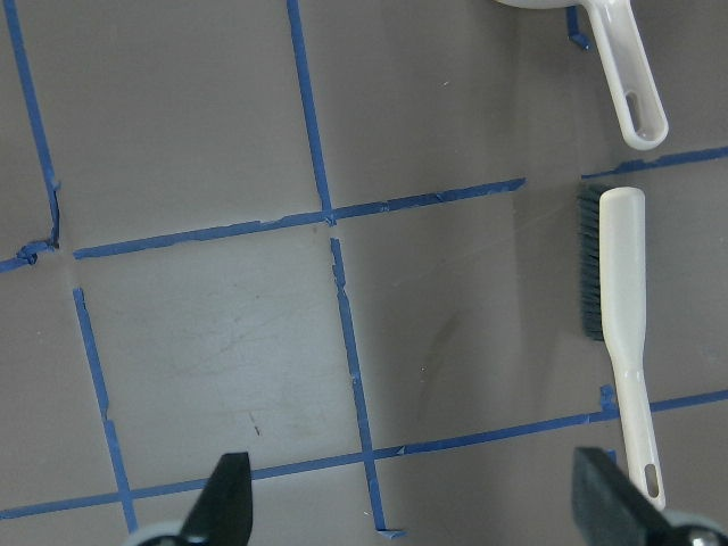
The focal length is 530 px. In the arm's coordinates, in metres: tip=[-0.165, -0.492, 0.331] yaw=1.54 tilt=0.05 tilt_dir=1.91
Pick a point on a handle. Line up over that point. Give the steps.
Handle: pixel (640, 114)
Spot straight below the gripper: (367, 302)
Offset right in the image ≈ 0.214 m
Offset up in the image ≈ 0.155 m
Image right, in the arm's axes = (cos(yaw), sin(yaw)) = (cos(1.54), sin(1.54)) = (0.031, 1.000)
Image up, in the arm's axes = (-sin(yaw), cos(yaw)) = (-1.000, 0.031)
Move = offset right × image right + offset up × image up = 0.214 × (0.031, 1.000) + 0.155 × (-1.000, 0.031) = (-0.148, 0.219) m
New position = tip + move = (-0.165, -0.492) + (-0.148, 0.219) = (-0.313, -0.273) m
Length of the move = √((-0.148)² + 0.219²) = 0.264 m
Lined up to begin with (within 0.02 m)? 0.264 ≥ 0.02, so no
